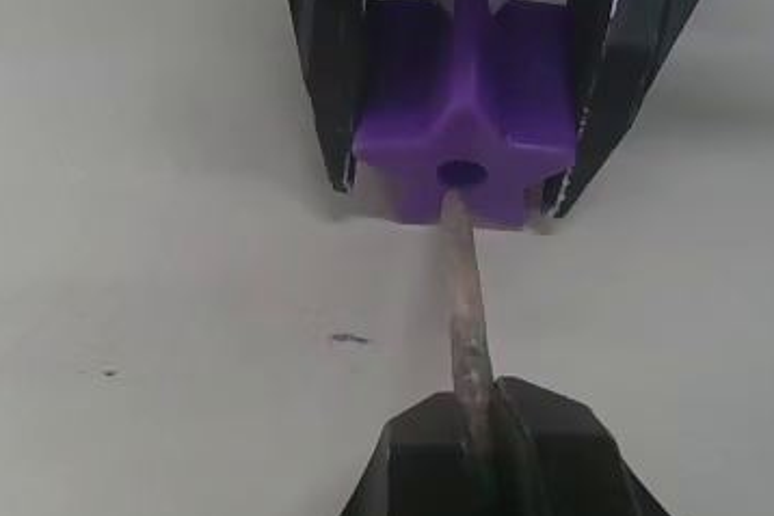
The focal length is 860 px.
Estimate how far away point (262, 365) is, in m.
0.127
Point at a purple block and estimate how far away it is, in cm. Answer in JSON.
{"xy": [468, 111], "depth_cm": 11.3}
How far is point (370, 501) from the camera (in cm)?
7.5
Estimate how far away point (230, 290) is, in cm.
13.2
